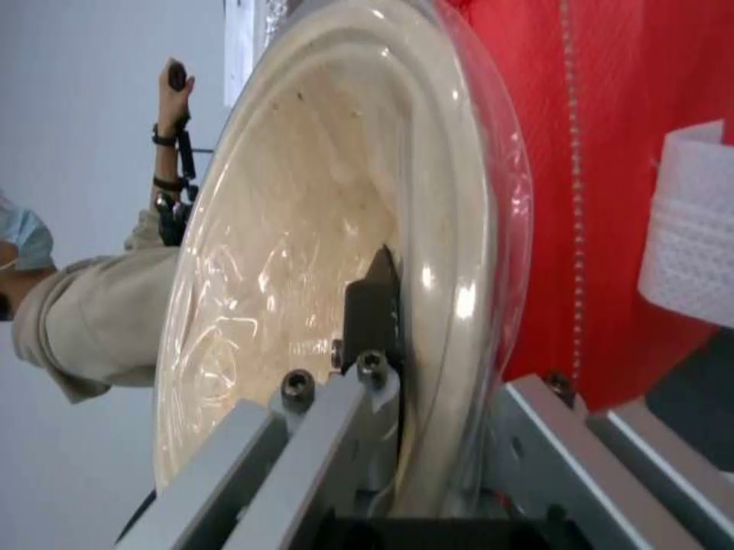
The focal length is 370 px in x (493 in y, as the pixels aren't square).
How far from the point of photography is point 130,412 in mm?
2339

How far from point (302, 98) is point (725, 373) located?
0.314 m

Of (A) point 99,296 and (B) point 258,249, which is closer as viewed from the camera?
(B) point 258,249

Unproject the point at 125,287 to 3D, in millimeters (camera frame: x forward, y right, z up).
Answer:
(739, -487, -16)

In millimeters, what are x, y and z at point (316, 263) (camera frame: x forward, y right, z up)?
(190, -26, 5)

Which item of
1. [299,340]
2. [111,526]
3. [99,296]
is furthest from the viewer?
[111,526]

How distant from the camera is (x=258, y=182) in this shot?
0.199 metres

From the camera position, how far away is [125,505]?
229.0 centimetres

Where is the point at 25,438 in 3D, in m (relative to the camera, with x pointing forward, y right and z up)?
(2.161, -2.026, -0.719)

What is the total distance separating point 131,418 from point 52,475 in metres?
0.466

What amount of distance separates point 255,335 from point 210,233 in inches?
2.11

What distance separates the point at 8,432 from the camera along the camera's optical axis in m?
2.139

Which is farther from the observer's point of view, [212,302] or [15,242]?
[15,242]

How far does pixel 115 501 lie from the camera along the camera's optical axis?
227.3 cm

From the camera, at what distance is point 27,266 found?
84.2 cm

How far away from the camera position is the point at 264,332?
7.75 inches

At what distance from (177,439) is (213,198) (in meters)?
0.099

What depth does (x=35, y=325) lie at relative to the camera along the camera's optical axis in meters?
0.782

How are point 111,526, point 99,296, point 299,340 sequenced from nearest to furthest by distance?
point 299,340 < point 99,296 < point 111,526

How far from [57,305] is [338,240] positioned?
33.69 inches

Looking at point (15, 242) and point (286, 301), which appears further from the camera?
point (15, 242)

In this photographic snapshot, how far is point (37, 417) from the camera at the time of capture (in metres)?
2.188

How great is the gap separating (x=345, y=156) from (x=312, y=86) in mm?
27
